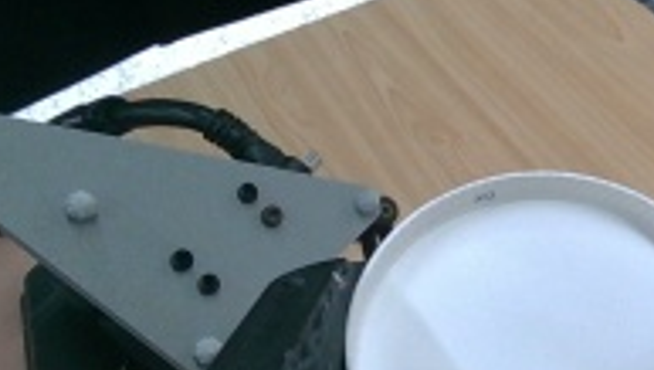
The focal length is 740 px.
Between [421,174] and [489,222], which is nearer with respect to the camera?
[489,222]

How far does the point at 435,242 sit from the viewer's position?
10.2 cm

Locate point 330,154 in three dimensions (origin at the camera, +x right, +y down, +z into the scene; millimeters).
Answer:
(4, -19, 486)

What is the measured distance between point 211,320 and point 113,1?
3.651 ft

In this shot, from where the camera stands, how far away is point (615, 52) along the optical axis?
504 mm

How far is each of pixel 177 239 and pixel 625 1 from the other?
482 mm

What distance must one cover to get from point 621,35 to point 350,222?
415mm

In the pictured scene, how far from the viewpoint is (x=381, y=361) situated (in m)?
0.089

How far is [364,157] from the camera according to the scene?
0.478 meters

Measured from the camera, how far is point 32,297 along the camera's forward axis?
0.194 meters

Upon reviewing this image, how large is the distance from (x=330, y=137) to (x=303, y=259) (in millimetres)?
332

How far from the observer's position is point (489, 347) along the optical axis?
88 millimetres

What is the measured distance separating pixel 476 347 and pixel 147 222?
8.9cm

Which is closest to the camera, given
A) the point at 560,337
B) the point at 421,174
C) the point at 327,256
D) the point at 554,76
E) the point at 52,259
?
the point at 560,337

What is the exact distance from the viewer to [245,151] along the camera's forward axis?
190 mm

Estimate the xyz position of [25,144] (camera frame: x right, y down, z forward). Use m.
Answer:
(-0.055, -0.007, 0.153)

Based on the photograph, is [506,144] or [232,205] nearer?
[232,205]

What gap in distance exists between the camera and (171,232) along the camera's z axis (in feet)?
0.525

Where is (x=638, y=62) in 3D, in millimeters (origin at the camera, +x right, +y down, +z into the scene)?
(215, -86, 492)

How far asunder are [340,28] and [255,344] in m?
0.514

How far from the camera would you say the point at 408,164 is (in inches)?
18.36

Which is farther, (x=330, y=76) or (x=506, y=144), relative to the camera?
(x=330, y=76)

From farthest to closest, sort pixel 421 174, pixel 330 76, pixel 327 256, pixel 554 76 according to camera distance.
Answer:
pixel 330 76, pixel 554 76, pixel 421 174, pixel 327 256
